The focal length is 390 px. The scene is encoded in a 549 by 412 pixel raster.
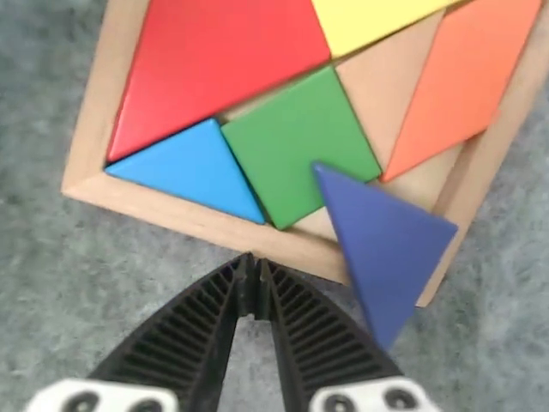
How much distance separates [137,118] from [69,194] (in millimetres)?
31

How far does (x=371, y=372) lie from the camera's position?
0.082 meters

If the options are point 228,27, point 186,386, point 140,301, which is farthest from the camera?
point 140,301

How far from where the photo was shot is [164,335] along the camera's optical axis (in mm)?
92

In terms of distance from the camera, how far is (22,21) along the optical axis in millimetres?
110

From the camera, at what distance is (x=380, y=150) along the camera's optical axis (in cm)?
11.9

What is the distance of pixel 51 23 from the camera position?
0.110 metres

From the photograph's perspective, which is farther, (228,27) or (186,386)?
(228,27)

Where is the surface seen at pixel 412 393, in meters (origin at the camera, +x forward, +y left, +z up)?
(0.075, -0.027, -0.037)

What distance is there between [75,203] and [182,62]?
2.20 inches

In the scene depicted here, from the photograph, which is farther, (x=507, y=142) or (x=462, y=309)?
(x=462, y=309)

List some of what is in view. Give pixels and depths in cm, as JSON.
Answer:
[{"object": "red triangle", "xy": [214, 60], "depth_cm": 10.8}, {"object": "dark blue triangle", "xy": [381, 240], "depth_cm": 11.9}, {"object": "light blue triangle", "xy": [189, 171], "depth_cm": 11.5}, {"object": "green square", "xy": [299, 142], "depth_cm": 11.6}]

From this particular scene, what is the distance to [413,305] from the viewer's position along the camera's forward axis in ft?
0.412

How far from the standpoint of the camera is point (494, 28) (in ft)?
0.370

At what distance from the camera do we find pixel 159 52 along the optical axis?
0.351 ft

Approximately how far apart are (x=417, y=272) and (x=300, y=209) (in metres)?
0.042

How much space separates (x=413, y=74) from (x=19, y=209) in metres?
0.127

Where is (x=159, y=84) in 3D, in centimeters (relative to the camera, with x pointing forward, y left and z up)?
(10.9, 3.1, 3.3)
